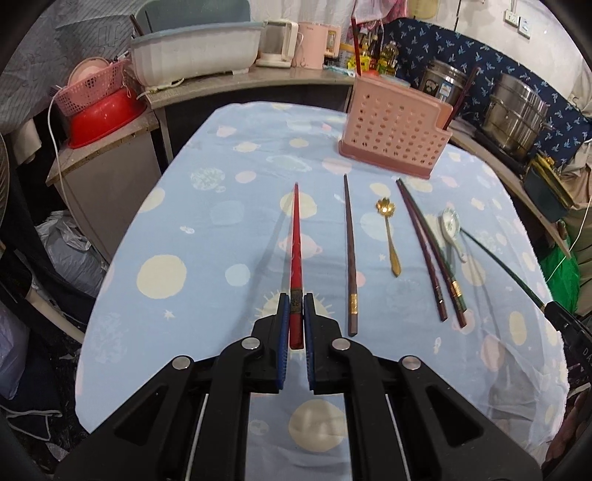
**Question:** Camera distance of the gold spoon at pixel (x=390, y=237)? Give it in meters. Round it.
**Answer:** 0.27 meters

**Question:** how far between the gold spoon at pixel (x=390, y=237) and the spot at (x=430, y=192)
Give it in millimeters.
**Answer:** 159 millimeters

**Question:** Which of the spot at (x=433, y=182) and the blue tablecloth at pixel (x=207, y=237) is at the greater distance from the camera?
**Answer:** The spot at (x=433, y=182)

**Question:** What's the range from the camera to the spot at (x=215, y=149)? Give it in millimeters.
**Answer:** 351 millimeters

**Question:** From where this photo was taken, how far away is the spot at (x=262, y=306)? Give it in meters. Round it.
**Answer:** 0.20 meters

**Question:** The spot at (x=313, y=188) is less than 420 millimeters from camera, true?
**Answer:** Yes

